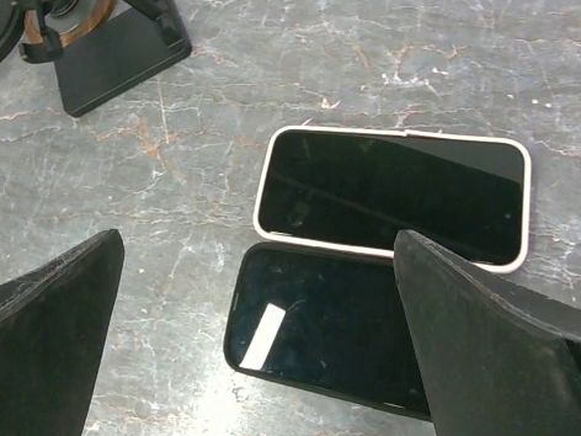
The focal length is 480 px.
1. Gripper yanks the dark phone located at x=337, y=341 sideways, camera view: which way does it go, left or right?
A) left
B) right
A) left
2. Turn this photo upside down. Is the dark phone then to the right or left of the gripper?
A) right
B) left
B) left
